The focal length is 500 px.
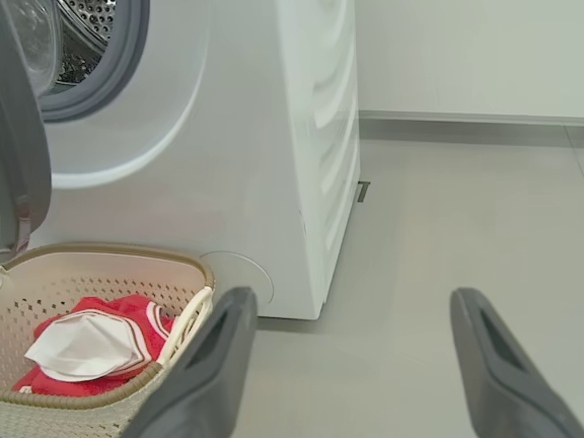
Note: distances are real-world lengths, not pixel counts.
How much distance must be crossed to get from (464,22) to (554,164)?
1.091ft

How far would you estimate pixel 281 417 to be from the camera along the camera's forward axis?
1.845 ft

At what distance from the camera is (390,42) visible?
1.015 meters

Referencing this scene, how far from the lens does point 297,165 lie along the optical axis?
0.530 metres

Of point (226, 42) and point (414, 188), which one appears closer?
point (226, 42)

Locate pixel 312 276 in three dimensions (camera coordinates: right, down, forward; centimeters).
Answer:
(2.7, 6.9, 61.7)

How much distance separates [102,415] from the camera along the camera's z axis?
1.482 feet

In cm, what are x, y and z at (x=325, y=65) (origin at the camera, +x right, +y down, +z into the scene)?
(4.4, -18.7, 64.8)

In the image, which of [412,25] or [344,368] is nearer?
[344,368]

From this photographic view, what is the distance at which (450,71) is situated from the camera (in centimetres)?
101.5

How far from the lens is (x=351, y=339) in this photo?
2.161 ft

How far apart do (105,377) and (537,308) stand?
564 millimetres

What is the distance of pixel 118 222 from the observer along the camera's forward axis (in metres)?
0.619

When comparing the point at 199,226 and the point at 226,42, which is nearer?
the point at 226,42

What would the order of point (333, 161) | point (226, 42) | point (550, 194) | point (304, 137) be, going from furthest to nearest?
point (550, 194) → point (333, 161) → point (304, 137) → point (226, 42)

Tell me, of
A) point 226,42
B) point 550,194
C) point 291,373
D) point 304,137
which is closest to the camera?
point 226,42

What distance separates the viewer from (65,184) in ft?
1.987

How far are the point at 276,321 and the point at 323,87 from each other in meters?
0.315

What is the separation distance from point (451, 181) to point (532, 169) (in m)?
0.176

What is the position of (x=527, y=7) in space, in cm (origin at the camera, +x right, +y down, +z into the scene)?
(42.1, -37.5, 91.3)

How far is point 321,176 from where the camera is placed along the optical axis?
63.3 cm

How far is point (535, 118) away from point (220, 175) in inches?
29.91

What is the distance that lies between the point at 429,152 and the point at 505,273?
424 mm
